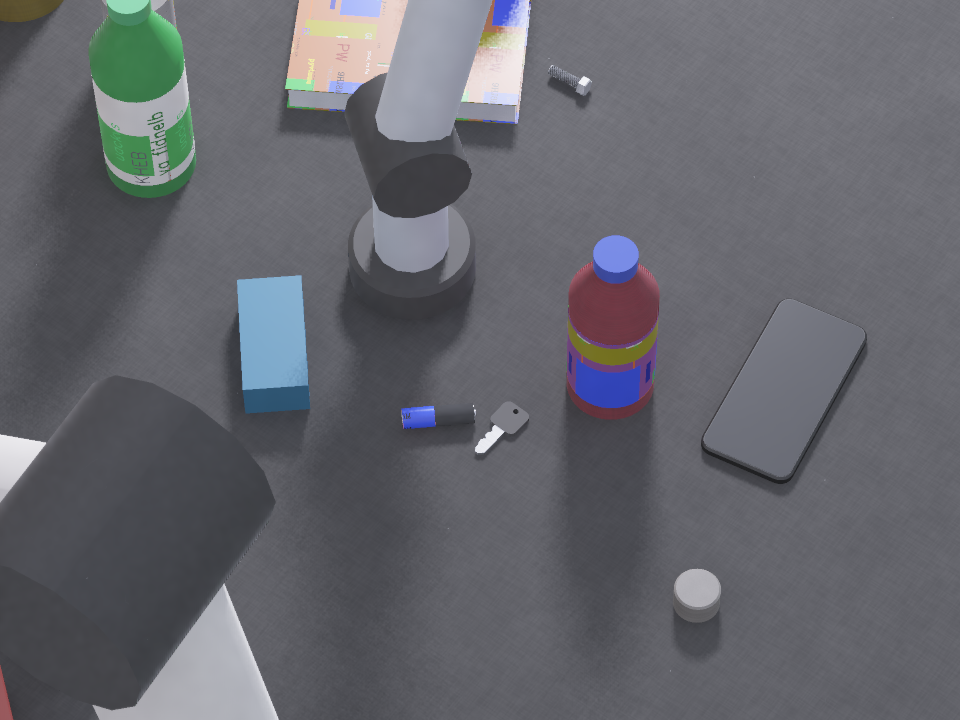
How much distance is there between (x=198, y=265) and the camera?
252.8 cm

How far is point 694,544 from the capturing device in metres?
2.40

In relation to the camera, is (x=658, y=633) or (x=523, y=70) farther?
(x=523, y=70)

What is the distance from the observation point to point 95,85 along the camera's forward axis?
8.135 ft

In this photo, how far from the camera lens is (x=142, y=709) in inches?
62.73

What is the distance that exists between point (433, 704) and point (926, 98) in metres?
0.62

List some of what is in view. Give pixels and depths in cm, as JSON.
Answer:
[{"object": "battery", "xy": [438, 415], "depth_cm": 244.1}, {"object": "bottle", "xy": [612, 332], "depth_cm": 236.3}]

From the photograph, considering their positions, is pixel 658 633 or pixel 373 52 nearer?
pixel 658 633

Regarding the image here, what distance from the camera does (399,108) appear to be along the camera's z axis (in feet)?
7.67

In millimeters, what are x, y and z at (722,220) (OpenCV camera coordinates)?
(174, -100, 2547)

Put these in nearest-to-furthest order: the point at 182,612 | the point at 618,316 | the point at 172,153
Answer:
the point at 182,612, the point at 618,316, the point at 172,153

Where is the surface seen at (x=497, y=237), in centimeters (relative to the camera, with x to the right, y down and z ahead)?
(1.3, -8.8, 254.0)

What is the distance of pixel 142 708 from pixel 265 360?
86.8 centimetres

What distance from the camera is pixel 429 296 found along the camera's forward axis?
2475mm

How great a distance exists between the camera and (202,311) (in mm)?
2506

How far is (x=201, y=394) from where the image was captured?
2467mm

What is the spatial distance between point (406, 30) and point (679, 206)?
339 millimetres

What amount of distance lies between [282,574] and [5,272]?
12.70 inches
